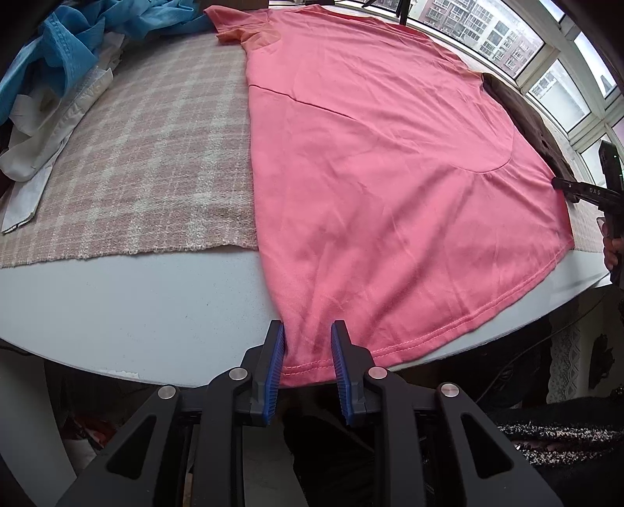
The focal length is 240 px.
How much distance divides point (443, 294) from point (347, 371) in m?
0.111

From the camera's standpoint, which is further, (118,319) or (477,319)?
(477,319)

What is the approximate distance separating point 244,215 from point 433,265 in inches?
5.24

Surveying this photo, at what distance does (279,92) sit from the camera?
17.7 centimetres

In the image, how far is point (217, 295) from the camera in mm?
131

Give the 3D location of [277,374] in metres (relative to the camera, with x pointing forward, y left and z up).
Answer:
(0.090, 0.013, -0.045)

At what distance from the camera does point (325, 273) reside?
14.0cm

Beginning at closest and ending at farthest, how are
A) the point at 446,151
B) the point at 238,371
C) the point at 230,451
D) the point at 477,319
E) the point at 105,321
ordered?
the point at 230,451 → the point at 238,371 → the point at 105,321 → the point at 477,319 → the point at 446,151

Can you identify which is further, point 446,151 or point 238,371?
point 446,151

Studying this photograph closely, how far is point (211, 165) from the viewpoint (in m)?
0.152

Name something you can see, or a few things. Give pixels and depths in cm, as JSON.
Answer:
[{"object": "pink shirt", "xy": [382, 176], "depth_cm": 16.8}]

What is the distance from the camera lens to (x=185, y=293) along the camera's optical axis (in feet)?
0.420

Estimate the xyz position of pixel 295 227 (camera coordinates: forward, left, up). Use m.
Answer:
(0.144, 0.008, 0.023)

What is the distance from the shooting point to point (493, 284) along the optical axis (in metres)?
0.160

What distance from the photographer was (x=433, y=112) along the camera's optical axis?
0.207 meters

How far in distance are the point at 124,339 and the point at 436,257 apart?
22.1 cm

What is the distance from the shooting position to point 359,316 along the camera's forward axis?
136 mm

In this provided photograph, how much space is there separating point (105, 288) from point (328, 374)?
15.6 cm
